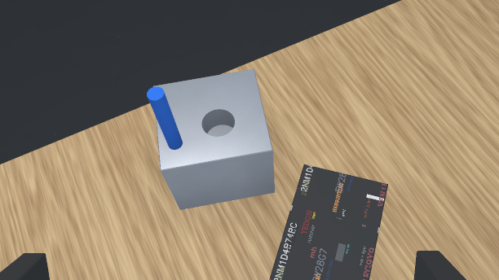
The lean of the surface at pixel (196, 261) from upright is 90 deg.
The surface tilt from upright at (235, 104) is 90 deg.
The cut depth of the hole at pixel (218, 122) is 1.8 centimeters.
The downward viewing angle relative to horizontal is 57 deg.
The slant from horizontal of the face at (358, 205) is 0 deg.
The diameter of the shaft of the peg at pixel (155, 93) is 0.9 centimeters.
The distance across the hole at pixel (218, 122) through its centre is 2.1 centimeters.
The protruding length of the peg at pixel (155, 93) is 4.9 centimeters.
